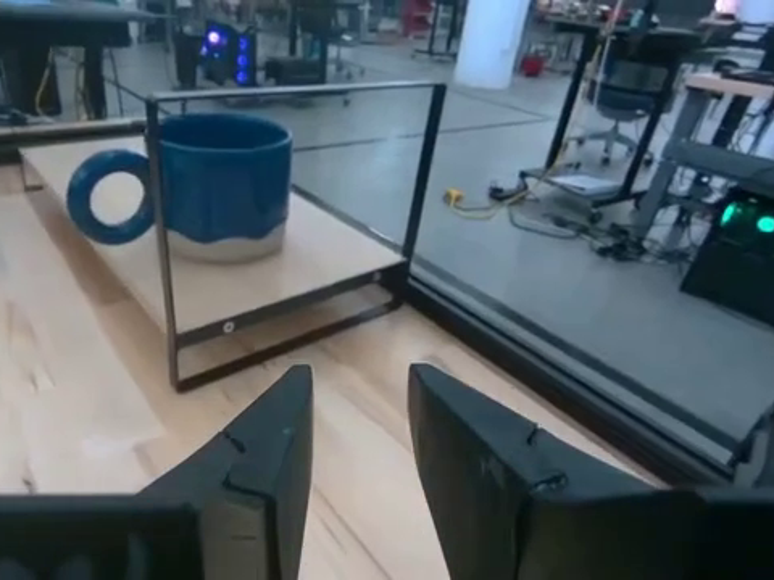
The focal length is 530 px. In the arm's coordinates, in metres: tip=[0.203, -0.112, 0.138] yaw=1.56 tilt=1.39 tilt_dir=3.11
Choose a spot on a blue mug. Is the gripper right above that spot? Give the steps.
Blue mug: at (215, 184)
Spot straight below the gripper: below the picture
Error right in the picture ≈ -0.069 m
Error up in the picture ≈ 0.260 m
Picture right, in the arm's axes = (cos(yaw), sin(yaw)) = (cos(1.56), sin(1.56)) = (0.011, 1.000)
Picture up, in the arm's axes = (-sin(yaw), cos(yaw)) = (-1.000, 0.011)
Move = error right × picture right + error up × picture up = -0.069 × (0.011, 1.000) + 0.260 × (-1.000, 0.011) = (-0.261, -0.066) m
Goal = tip + move = (0.203, -0.112) + (-0.261, -0.066) = (-0.058, -0.178) m
Length of the move = √((-0.261)² + (-0.066)²) = 0.269 m
Lined up (within 0.02 m)? 0.269 ≥ 0.02, so no
